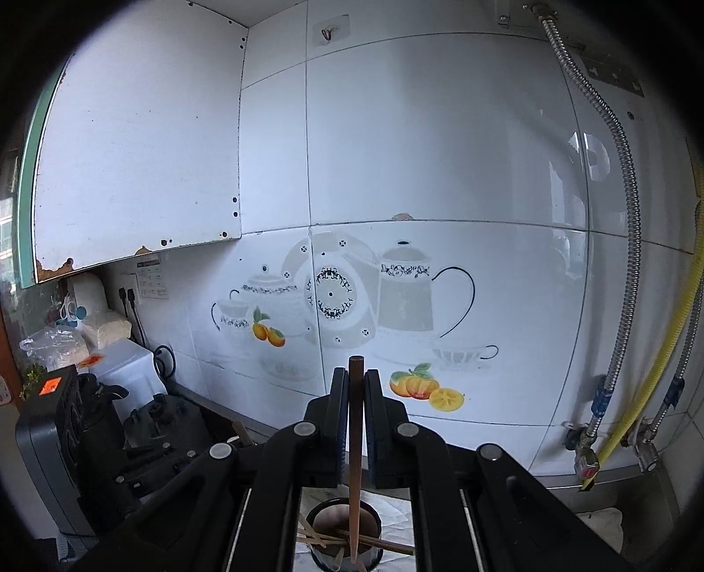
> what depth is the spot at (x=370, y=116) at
Around 10.0 in.
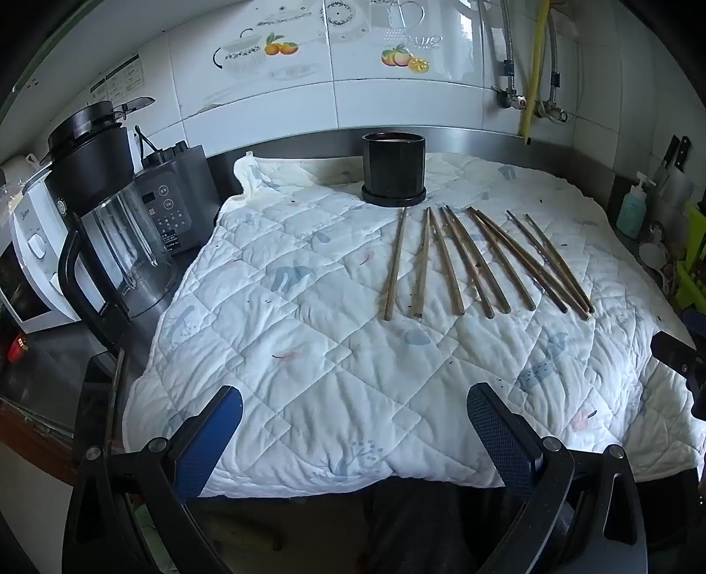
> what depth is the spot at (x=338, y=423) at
Around 7.0 in.
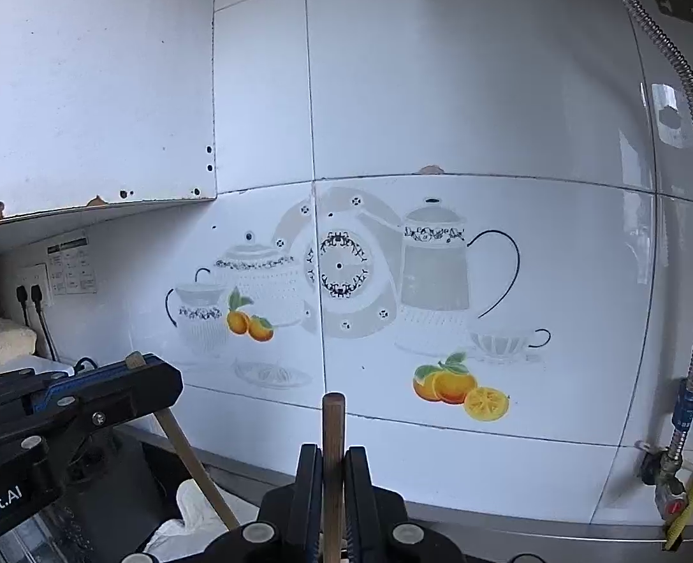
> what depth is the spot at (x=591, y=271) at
Around 11.8 in.
